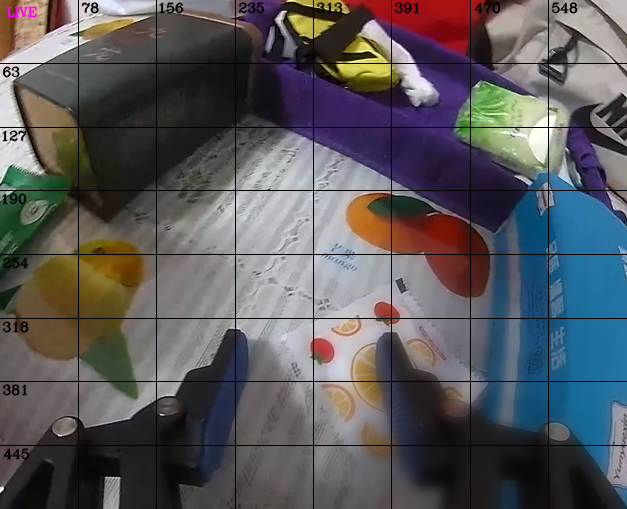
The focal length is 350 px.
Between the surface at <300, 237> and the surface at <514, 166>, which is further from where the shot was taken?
the surface at <514, 166>
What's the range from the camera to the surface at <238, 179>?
17.9cm
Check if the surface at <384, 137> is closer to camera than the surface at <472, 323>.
no
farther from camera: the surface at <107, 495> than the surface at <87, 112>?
no
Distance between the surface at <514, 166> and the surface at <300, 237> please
15.5cm
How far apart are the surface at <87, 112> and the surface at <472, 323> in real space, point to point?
18.7cm
